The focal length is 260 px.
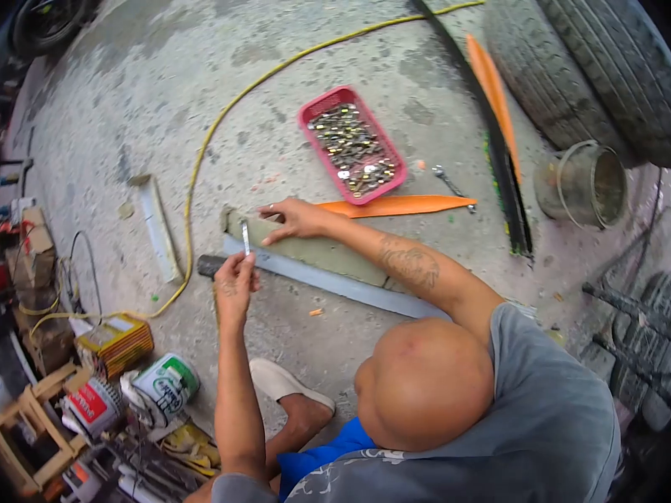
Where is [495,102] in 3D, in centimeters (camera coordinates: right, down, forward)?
(37.2, -34.5, 43.8)

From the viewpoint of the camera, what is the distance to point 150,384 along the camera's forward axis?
0.495 metres

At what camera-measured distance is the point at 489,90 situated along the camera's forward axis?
437 millimetres

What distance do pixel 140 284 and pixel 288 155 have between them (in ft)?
2.016

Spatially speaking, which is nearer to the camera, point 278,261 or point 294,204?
point 294,204

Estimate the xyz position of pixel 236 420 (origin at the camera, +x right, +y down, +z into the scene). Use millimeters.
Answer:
(-155, 265, 319)

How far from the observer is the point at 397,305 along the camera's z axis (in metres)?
0.501

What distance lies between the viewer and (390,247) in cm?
37.1

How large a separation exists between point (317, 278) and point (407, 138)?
1.145ft

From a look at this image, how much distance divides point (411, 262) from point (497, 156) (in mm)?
351

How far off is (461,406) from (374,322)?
0.419 metres

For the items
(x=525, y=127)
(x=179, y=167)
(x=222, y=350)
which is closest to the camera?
(x=222, y=350)

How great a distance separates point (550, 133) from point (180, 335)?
3.736ft

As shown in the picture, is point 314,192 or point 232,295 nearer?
point 232,295

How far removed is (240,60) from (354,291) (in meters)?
0.626

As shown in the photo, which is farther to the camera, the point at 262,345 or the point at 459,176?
the point at 262,345

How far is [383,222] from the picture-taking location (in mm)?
529

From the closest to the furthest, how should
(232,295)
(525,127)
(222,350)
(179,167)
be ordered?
(222,350) < (232,295) < (525,127) < (179,167)

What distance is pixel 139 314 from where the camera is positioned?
2.146 ft

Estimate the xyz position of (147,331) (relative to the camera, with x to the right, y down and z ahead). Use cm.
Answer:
(-60.3, 25.9, 63.5)

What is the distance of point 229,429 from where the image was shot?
31.0 cm

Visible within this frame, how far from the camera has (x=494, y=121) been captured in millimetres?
415

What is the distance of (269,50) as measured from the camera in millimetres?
474
